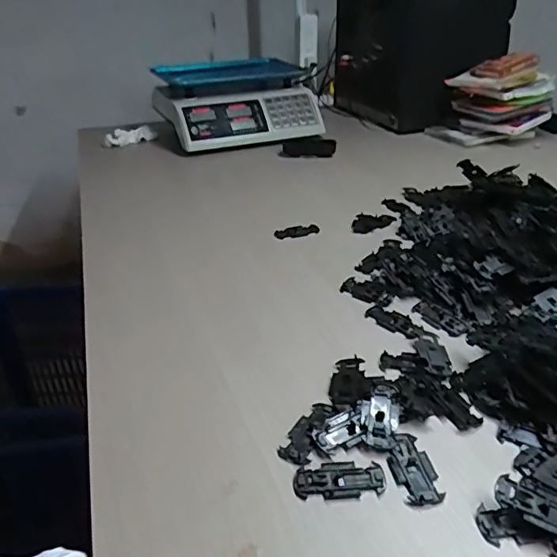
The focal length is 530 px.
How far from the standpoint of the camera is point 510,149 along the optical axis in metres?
1.106

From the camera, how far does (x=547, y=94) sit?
3.498ft

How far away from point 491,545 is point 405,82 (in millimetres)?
1063

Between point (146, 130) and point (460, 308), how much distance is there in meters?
0.920

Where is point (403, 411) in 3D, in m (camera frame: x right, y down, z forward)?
(0.104, 0.112, 0.441)

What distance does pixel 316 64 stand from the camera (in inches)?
53.13

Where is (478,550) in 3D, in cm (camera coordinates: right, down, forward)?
(13.0, 17.7, 34.4)

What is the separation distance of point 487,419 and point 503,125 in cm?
85.9

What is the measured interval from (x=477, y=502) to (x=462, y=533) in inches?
1.02

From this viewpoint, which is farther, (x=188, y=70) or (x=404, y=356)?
(x=188, y=70)

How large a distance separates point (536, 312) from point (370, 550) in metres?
0.331

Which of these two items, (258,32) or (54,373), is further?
(258,32)

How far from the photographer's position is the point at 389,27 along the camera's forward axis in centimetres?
118.0

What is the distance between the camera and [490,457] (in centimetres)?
40.5

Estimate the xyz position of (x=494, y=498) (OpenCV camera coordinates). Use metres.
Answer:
(0.148, 0.151, 0.362)

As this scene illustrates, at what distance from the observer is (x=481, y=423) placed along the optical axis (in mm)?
436

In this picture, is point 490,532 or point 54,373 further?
point 54,373

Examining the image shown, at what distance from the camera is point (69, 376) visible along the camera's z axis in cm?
143.4

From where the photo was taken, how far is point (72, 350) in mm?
1384

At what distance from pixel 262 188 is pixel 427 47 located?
47.4cm

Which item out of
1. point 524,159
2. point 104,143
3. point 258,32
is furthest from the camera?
point 258,32

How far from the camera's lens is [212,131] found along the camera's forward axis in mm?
1105

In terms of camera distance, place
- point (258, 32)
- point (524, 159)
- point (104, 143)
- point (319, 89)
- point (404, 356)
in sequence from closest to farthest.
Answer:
point (404, 356) → point (524, 159) → point (104, 143) → point (319, 89) → point (258, 32)
